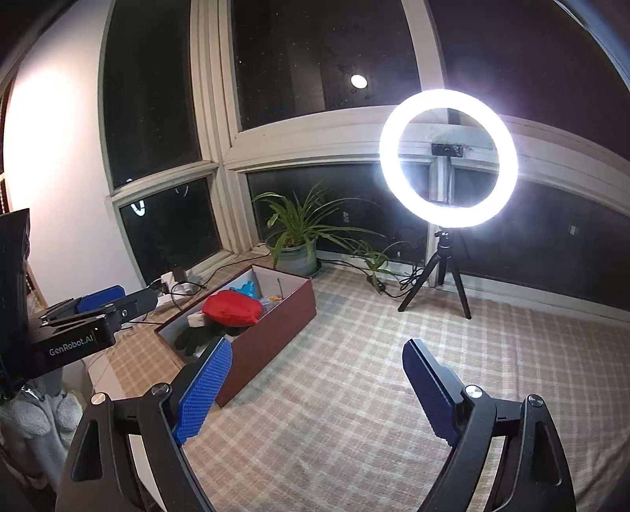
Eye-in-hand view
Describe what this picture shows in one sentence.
A robot gripper with blue pads faces a surface covered in checked fabric by dark windows, with a lit ring light on a tripod, potted green plants and an open reddish-brown box of assorted items.

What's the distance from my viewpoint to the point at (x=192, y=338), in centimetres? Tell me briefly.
Depth: 40.6 centimetres.

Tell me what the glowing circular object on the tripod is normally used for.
Lighting photos or videos

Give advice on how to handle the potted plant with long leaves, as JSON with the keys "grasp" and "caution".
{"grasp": "hold the pot, not the leaves", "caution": "keep it upright and move it slowly so the soil doesn't spill"}

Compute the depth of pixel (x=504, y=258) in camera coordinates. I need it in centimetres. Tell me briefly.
About 49.8 centimetres from the camera.

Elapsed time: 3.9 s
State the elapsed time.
3.9 s

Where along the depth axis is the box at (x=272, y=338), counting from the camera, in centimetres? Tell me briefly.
The camera is 44.2 centimetres from the box at (x=272, y=338).

